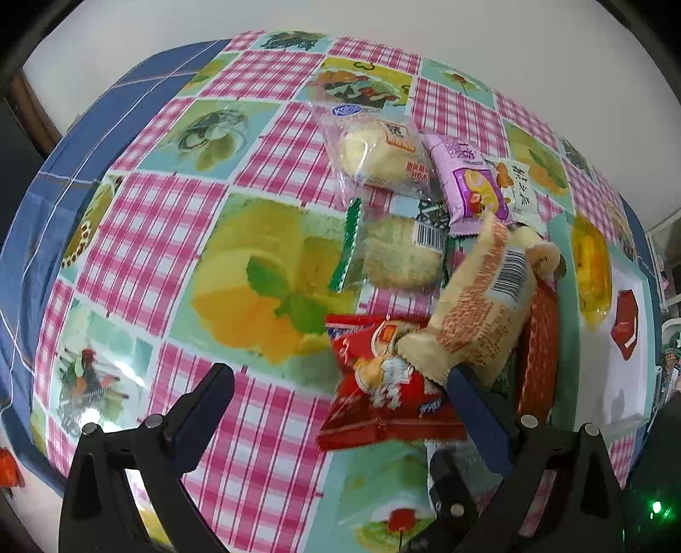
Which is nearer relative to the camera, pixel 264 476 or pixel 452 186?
pixel 264 476

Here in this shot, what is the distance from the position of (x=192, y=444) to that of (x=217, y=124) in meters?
0.270

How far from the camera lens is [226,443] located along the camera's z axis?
13.0 centimetres

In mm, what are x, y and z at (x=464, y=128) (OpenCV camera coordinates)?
(142, -185, 228)

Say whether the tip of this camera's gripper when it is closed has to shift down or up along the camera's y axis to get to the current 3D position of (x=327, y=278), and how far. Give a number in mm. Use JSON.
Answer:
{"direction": "up", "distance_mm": 44}

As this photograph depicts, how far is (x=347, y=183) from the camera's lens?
178mm

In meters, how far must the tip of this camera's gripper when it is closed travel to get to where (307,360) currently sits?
0.030

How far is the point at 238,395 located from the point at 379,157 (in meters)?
0.177

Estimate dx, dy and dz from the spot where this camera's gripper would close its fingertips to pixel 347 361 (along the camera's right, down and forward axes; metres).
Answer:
(0.005, 0.002, 0.008)

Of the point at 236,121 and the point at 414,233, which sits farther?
the point at 236,121

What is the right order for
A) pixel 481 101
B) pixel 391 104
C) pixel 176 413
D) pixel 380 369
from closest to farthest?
1. pixel 176 413
2. pixel 380 369
3. pixel 391 104
4. pixel 481 101

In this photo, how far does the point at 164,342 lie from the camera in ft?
0.477

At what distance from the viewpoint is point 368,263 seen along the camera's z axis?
15.2 centimetres

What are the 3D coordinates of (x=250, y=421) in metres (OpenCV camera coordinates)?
(-0.054, 0.077, 0.137)

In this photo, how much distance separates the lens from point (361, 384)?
0.116 meters

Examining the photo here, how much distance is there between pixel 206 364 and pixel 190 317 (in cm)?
3.3

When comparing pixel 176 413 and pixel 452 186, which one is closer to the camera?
pixel 176 413

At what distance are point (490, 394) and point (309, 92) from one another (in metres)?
0.303

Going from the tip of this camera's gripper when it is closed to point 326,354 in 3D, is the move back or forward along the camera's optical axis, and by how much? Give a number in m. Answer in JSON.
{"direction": "forward", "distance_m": 0.025}

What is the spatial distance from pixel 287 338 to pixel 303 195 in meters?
0.106

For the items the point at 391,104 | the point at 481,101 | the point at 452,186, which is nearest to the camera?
the point at 452,186

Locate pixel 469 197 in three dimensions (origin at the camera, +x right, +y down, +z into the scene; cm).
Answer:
(9.4, -6.9, 16.4)

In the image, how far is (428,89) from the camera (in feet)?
0.791

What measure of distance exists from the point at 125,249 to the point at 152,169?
84 mm

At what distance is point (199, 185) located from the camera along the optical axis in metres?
0.180

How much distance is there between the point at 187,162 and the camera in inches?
7.34

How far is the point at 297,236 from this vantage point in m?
0.176
